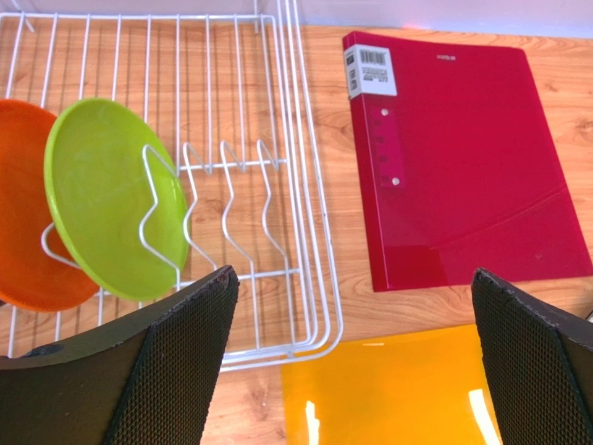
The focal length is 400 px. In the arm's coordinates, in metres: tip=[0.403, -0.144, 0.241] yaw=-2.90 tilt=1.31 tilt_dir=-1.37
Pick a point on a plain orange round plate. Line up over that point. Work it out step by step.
Plain orange round plate: pixel (2, 125)
Spot straight below the gripper: (317, 351)
Gap right in the image ≈ -0.222 m
Gap up in the image ≈ 0.123 m
Image right, in the arm's axes = (cos(yaw), sin(yaw)) = (cos(-2.90), sin(-2.90)) = (-0.971, -0.239)
Image up, in the arm's axes = (-sin(yaw), cos(yaw)) = (0.239, -0.971)
Move = gap right · image right + gap up · image up = -0.222 · (-0.971, -0.239) + 0.123 · (0.239, -0.971) = (0.245, -0.066) m
Target = tip + move = (0.403, -0.144) + (0.245, -0.066) = (0.648, -0.210) m
Length of the move = √(0.245² + (-0.066)²) = 0.254 m
Already lined up (within 0.02 m)? 0.254 ≥ 0.02, so no
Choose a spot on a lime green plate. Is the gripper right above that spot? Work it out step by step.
Lime green plate: pixel (99, 192)
Spot straight below the gripper: (317, 351)
Gap right in the image ≈ -0.161 m
Gap up in the image ≈ 0.088 m
Image right, in the arm's axes = (cos(yaw), sin(yaw)) = (cos(-2.90), sin(-2.90)) = (-0.971, -0.239)
Image up, in the arm's axes = (-sin(yaw), cos(yaw)) = (0.239, -0.971)
Move = gap right · image right + gap up · image up = -0.161 · (-0.971, -0.239) + 0.088 · (0.239, -0.971) = (0.177, -0.047) m
Target = tip + move = (0.403, -0.144) + (0.177, -0.047) = (0.580, -0.191) m
Length of the move = √(0.177² + (-0.047)²) = 0.183 m
Lined up (within 0.02 m)? 0.183 ≥ 0.02, so no
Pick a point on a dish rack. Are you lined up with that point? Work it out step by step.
Dish rack: pixel (206, 72)
Spot straight below the gripper: (317, 351)
Gap right in the image ≈ -0.138 m
Gap up in the image ≈ 0.293 m
Image right, in the arm's axes = (cos(yaw), sin(yaw)) = (cos(-2.90), sin(-2.90)) = (-0.971, -0.239)
Image up, in the arm's axes = (-sin(yaw), cos(yaw)) = (0.239, -0.971)
Move = gap right · image right + gap up · image up = -0.138 · (-0.971, -0.239) + 0.293 · (0.239, -0.971) = (0.204, -0.252) m
Target = tip + move = (0.403, -0.144) + (0.204, -0.252) = (0.607, -0.396) m
Length of the move = √(0.204² + (-0.252)²) = 0.324 m
Lined up (within 0.02 m)? 0.324 ≥ 0.02, so no
